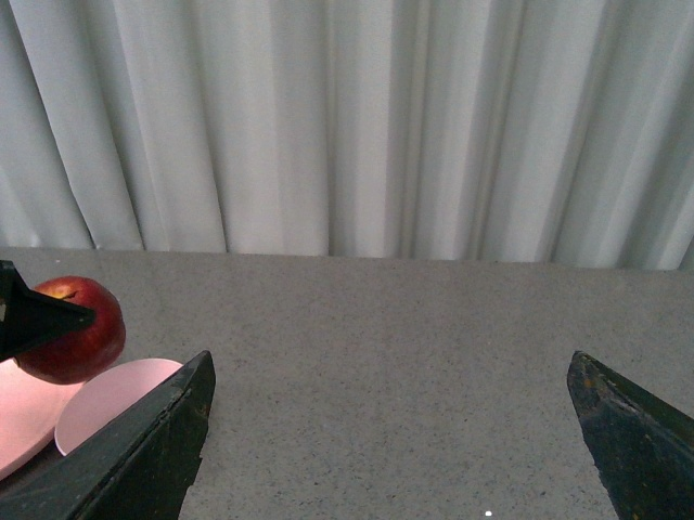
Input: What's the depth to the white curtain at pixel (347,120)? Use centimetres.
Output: Around 63.5 cm.
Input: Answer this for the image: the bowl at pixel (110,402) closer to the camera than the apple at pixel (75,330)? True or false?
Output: False.
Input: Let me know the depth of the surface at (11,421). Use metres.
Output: Around 0.425 m.
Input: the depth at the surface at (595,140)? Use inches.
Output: Around 25.5 in.
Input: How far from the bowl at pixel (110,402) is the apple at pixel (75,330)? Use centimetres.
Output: Around 17.9 cm.
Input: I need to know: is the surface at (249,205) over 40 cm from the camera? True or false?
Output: True.
